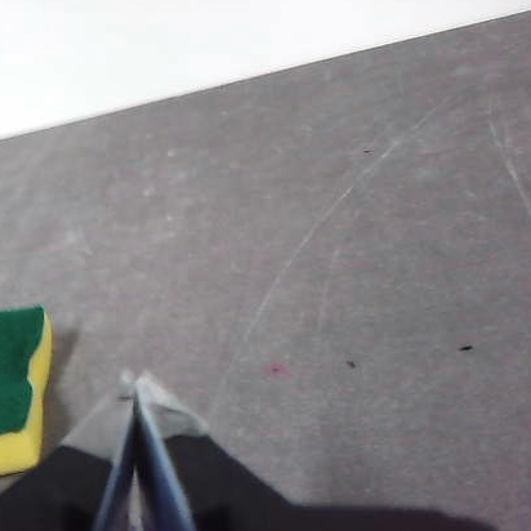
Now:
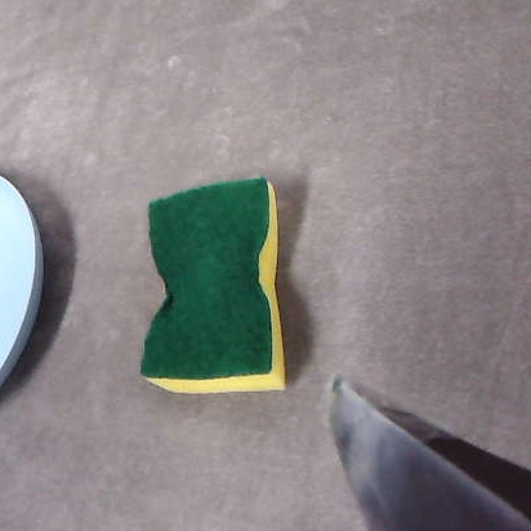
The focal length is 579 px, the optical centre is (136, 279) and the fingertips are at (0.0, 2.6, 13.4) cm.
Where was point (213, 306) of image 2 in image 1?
out of view
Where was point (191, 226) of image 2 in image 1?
out of view
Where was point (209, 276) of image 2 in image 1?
out of view
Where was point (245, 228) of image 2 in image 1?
[20, 337]
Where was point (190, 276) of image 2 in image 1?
out of view
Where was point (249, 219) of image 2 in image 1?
[25, 331]
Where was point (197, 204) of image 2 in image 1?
out of view
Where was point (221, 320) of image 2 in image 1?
out of view
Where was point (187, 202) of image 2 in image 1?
out of view
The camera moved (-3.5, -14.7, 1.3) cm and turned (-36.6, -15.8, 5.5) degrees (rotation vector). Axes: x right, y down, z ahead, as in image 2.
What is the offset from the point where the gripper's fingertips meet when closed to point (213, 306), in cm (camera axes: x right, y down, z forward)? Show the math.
In image 1: out of view, so can't triangulate
Estimated depth: about 27.1 cm
Right of the camera = (x - centre x) * depth / focal length = (213 - 136) * 27.1 / 579 = 3.6 cm
Down from the camera = (y - centre y) * depth / focal length = (306 - 279) * 27.1 / 579 = 1.3 cm
Offset = (right, down, depth) - fingertips = (3.6, 1.3, 27.1) - (0.0, 2.6, 13.4) = (3.6, -1.3, 13.7) cm
Between the fingers? no
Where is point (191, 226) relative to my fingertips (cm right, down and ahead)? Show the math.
In image 1: out of view, so can't triangulate
Estimated depth: about 29.0 cm
Right of the camera = (x - centre x) * depth / focal length = (191 - 136) * 29.0 / 579 = 2.8 cm
Down from the camera = (y - centre y) * depth / focal length = (226 - 279) * 29.0 / 579 = -2.7 cm
Offset = (right, down, depth) - fingertips = (2.8, -2.7, 29.0) - (0.0, 2.6, 13.4) = (2.8, -5.3, 15.6) cm
Between the fingers? no
